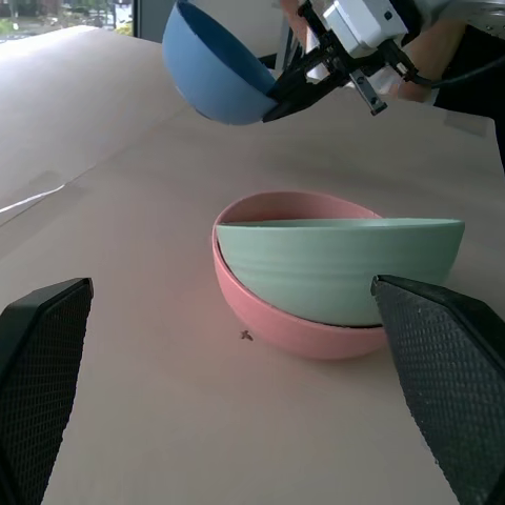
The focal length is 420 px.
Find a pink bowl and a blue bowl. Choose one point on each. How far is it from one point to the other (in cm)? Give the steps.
Pink bowl: at (308, 339), depth ≈ 22.0 cm
Blue bowl: at (220, 78), depth ≈ 35.1 cm
Gap in the image plane ≈ 19.9 cm
Depth gap = 35.1 - 22.0 = 13.1 cm
Distance = √(gap in the image plane² + depth gap²) = √(19.9² + 13.1²) = 23.8 cm
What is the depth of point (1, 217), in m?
0.343
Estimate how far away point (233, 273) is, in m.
0.236
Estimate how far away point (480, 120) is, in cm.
61.6
